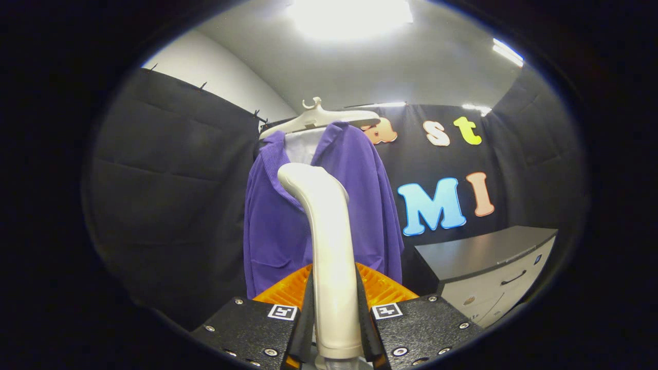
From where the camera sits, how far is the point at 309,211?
5.41 inches

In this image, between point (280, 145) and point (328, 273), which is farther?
point (280, 145)

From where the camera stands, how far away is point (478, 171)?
0.742 m

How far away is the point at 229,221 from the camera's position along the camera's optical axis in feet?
2.612

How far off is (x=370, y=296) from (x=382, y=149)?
3.220 feet

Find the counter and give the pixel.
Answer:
(483, 251)

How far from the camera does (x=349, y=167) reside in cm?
37.0

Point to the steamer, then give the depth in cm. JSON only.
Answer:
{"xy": [329, 246], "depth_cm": 11.7}

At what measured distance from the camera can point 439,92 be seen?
1.971 meters

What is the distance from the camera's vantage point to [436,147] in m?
0.870

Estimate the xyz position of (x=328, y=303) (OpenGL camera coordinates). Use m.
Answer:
(-0.004, -0.085, -0.088)

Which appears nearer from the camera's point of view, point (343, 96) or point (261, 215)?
point (261, 215)

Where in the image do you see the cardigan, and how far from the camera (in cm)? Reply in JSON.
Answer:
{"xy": [272, 231], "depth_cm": 36.9}

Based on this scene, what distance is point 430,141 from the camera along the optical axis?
0.894m

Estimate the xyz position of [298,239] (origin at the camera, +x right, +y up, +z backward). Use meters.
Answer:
(-0.076, -0.119, -0.349)

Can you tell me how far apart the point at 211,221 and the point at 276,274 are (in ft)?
2.100

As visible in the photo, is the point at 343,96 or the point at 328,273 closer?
the point at 328,273

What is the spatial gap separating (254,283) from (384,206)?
0.387m

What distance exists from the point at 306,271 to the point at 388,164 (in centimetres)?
89.8

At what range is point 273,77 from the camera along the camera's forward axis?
176.2cm
